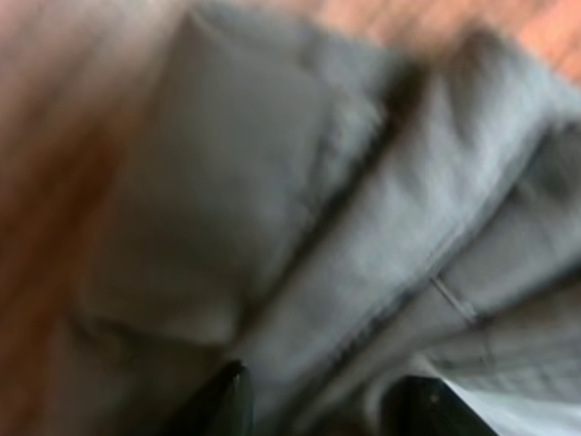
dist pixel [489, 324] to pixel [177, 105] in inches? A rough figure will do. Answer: 3 inches.
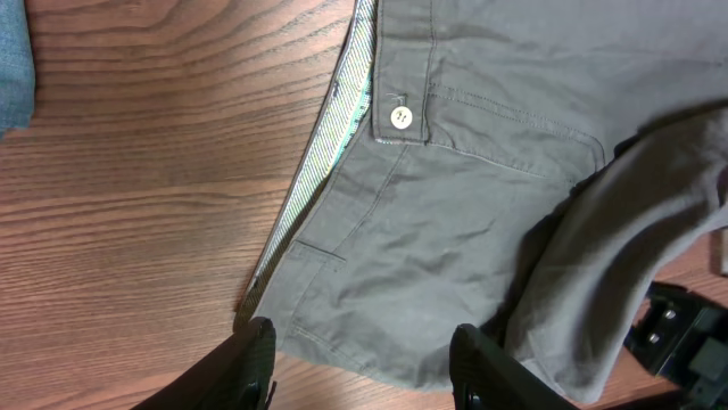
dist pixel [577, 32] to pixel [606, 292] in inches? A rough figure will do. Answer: 8 inches.
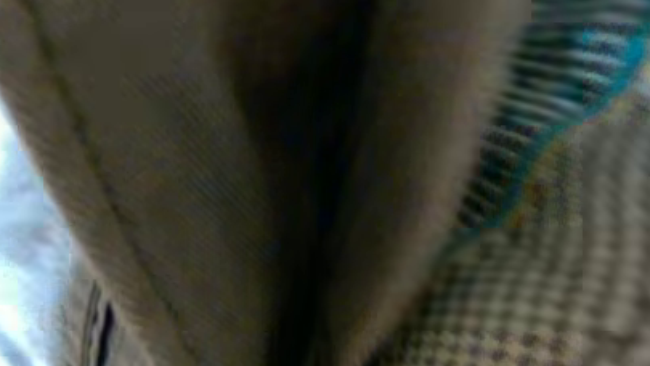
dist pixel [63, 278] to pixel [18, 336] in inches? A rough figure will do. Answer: 2 inches.
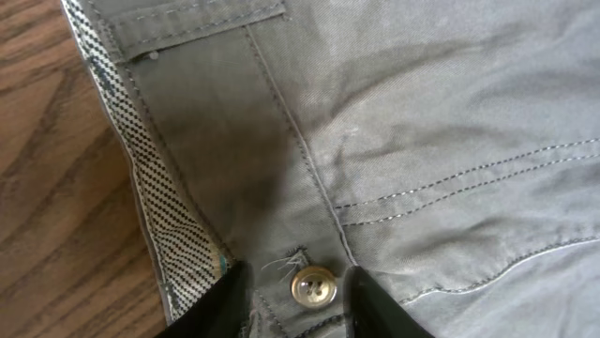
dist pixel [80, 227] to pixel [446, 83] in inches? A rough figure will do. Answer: 5 inches.
